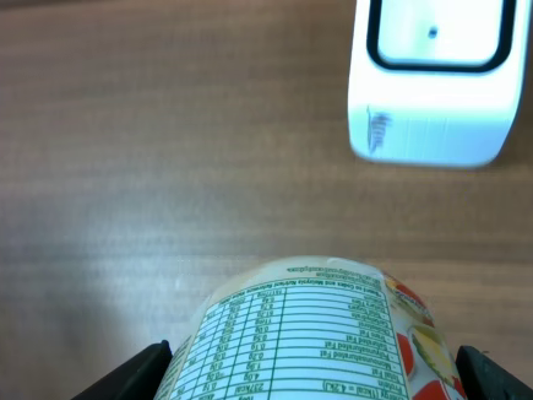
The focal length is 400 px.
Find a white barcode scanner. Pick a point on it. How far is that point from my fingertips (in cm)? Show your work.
Where the fingertips would meet: at (312, 365), depth ≈ 9.5 cm
White barcode scanner: at (438, 48), depth ≈ 20.7 cm
Ahead = object depth - fingertip depth = 20.7 - 9.5 = 11.2 cm
Right of the fingertips ≈ 6.5 cm
Down from the fingertips ≈ -12.4 cm
Distance = √(ahead² + right² + down²) = √(11.2² + 6.5² + (-12.4)²) = 17.9 cm
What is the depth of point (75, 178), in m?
0.301
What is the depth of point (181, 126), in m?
0.300
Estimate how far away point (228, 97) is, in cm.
30.1
